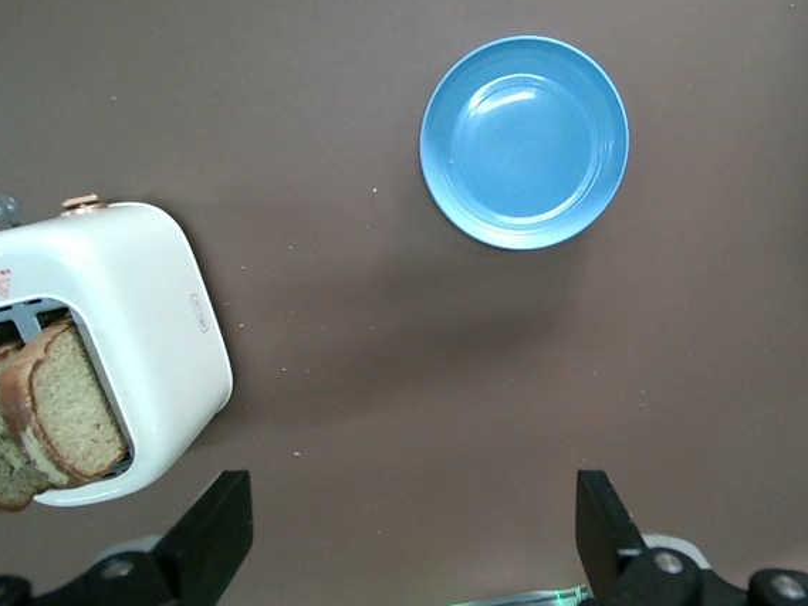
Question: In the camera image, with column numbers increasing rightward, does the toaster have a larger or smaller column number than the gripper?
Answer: smaller

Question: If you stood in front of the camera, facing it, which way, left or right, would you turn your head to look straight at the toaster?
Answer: right

